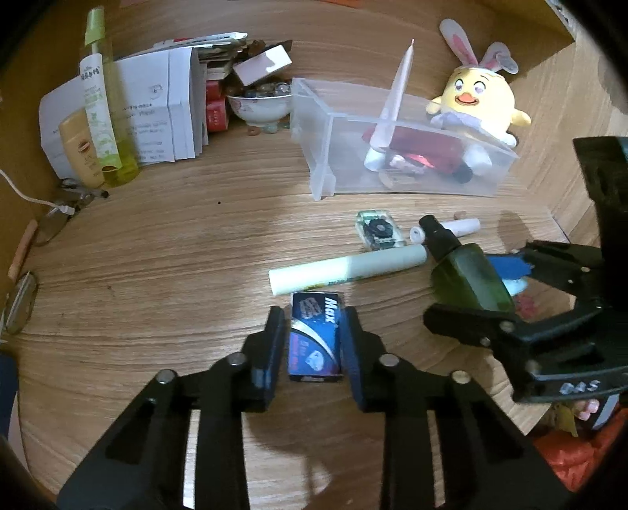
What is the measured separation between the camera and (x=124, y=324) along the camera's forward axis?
0.113 metres

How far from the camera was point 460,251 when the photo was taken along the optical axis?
5.15 inches

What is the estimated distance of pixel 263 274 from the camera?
15.1 cm

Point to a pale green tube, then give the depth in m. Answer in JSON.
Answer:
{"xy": [345, 269], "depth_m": 0.144}

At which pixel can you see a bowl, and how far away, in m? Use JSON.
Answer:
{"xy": [261, 106], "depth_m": 0.262}

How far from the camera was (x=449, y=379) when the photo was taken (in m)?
0.064

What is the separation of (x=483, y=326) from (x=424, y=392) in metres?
0.057

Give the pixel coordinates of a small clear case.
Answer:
(379, 234)

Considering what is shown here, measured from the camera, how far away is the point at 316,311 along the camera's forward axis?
129 mm

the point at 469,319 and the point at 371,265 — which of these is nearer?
the point at 469,319

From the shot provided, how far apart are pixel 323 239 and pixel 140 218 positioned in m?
0.162

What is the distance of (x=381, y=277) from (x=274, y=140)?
225mm

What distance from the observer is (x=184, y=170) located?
224 millimetres

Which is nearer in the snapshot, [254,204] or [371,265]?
[371,265]

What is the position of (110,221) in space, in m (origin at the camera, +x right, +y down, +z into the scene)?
(-0.193, -0.031, 0.167)

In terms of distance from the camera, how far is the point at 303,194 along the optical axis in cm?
20.9

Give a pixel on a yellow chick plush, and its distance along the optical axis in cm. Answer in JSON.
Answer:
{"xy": [479, 102], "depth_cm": 27.6}

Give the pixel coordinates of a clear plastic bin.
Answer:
[326, 157]

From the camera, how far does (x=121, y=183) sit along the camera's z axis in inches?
7.97

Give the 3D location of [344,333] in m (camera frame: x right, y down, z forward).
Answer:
(0.014, 0.037, 0.108)

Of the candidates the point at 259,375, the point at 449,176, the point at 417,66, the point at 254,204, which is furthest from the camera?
the point at 417,66

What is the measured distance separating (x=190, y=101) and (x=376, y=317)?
0.841 ft
